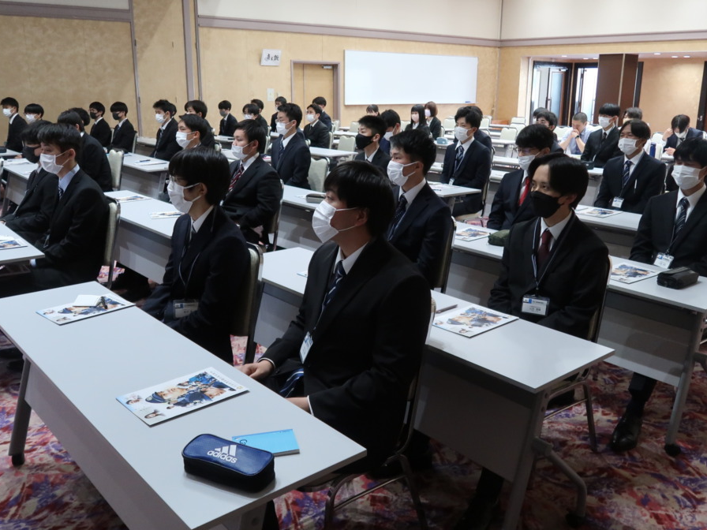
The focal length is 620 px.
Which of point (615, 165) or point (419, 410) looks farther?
point (615, 165)

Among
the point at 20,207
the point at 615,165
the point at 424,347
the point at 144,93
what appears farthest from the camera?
the point at 144,93

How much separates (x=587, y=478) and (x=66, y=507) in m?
2.24

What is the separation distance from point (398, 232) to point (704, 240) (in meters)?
1.67

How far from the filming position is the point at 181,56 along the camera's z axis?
12.0 metres

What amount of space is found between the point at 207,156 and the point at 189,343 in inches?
39.3

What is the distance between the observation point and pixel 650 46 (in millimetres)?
13756

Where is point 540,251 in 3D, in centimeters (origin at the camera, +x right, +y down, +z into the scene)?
(86, -6, 283)

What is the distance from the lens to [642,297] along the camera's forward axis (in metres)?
2.90

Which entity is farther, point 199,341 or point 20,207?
point 20,207

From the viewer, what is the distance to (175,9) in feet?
38.7

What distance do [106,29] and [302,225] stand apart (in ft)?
26.1

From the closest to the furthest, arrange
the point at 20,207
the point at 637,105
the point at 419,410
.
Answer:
the point at 419,410 < the point at 20,207 < the point at 637,105

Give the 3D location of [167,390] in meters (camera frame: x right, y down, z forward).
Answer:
(-0.55, 0.37, 1.86)

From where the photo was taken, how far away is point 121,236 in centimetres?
475

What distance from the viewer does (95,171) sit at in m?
6.00

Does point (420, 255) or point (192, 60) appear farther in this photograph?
point (192, 60)

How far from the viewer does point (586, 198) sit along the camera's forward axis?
7.18 meters

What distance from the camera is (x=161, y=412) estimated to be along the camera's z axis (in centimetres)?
173

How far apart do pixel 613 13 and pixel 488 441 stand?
14.6 meters

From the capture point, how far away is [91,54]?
11113mm

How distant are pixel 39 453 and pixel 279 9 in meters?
11.7

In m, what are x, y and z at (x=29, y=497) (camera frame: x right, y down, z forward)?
(-1.37, 0.98, 2.69)
